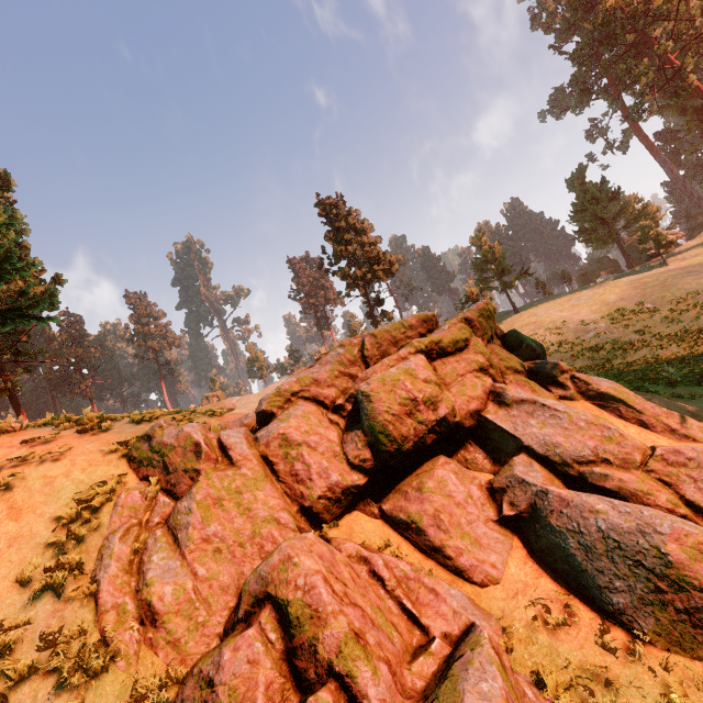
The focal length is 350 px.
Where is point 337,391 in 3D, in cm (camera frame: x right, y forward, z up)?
(-31, 802, -92)

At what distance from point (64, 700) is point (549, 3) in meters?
92.6

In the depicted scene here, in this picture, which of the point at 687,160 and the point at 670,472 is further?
the point at 687,160

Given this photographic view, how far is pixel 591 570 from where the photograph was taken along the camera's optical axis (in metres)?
4.91

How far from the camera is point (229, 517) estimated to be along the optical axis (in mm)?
5852

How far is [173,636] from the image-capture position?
4.66 meters

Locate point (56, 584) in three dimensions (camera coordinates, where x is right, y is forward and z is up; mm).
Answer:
(-4176, 4977, -3305)

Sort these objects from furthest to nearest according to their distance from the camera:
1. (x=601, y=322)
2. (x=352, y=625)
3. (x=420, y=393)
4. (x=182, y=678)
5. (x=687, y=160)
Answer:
(x=687, y=160) → (x=601, y=322) → (x=420, y=393) → (x=182, y=678) → (x=352, y=625)

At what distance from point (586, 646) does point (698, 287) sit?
1463 inches

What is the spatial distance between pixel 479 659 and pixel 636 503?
3.73m

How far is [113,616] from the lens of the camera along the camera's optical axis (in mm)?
4809

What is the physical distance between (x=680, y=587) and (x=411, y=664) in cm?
343

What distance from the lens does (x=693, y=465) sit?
5680 millimetres

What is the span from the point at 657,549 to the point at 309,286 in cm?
6727

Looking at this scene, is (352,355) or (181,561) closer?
(181,561)

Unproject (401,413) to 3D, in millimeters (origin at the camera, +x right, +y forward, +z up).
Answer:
(948, 6664, -1177)

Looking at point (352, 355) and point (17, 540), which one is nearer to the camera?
point (17, 540)

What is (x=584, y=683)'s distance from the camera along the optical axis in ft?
13.5

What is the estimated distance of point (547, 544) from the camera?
5516 millimetres

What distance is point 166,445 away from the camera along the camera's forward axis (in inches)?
269

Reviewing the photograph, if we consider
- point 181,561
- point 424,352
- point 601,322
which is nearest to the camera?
point 181,561

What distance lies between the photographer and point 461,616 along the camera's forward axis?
4.76 m

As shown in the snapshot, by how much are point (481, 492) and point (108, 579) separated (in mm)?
6298
